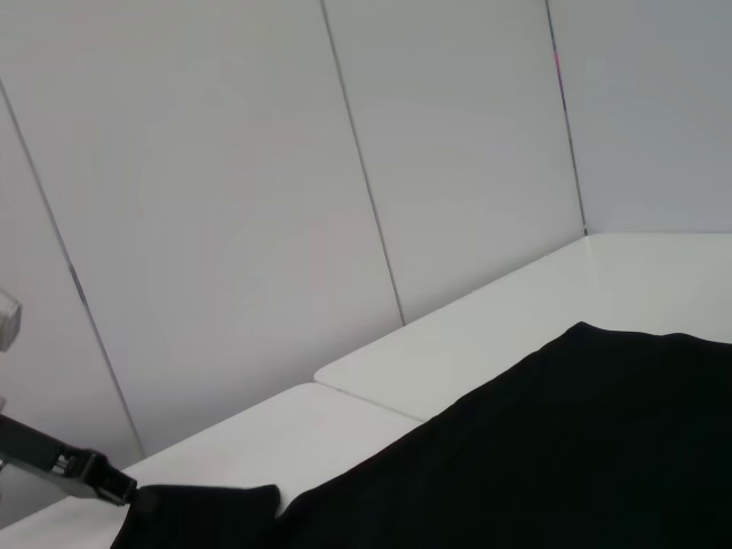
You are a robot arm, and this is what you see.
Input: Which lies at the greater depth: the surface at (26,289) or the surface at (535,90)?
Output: Farther: the surface at (535,90)
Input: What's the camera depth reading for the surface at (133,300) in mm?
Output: Around 815 millimeters.
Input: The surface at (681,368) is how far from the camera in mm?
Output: Roughly 653 millimeters from the viewpoint.
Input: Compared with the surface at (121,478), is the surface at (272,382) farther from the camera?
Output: Yes
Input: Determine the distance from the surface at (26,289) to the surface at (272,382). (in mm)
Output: I'd say 314 millimeters.
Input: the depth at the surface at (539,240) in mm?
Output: Roughly 1125 millimeters.
